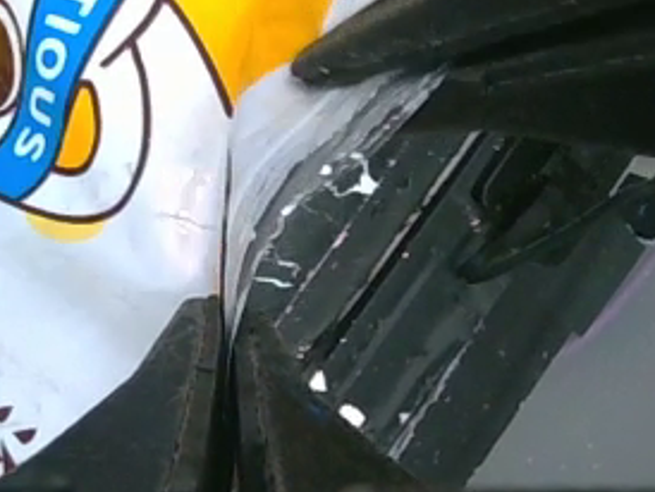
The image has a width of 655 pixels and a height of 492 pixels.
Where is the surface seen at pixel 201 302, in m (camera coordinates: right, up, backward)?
(-0.019, -0.008, -0.142)

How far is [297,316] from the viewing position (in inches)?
18.41

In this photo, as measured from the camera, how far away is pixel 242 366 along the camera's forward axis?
0.372 feet

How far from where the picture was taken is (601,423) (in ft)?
1.864

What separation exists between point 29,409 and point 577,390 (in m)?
0.433

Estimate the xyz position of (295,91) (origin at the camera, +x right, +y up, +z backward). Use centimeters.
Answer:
(-0.5, 2.5, -15.1)

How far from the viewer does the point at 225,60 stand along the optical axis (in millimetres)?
175

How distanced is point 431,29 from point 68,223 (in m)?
0.086

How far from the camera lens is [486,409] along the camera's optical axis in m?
0.527

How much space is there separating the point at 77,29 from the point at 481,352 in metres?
0.376

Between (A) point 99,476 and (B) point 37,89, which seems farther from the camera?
(B) point 37,89

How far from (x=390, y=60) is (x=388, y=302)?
0.359 meters

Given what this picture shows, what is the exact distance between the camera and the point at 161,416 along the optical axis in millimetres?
95

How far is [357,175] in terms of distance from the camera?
0.465 metres

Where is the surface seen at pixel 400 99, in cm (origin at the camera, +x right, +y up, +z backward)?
(1.0, 2.2, -13.8)

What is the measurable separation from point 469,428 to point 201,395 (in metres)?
0.440

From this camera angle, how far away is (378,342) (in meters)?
0.492

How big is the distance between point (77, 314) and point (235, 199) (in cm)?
4.7

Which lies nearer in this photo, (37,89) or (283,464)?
(283,464)

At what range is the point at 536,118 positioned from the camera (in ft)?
0.404
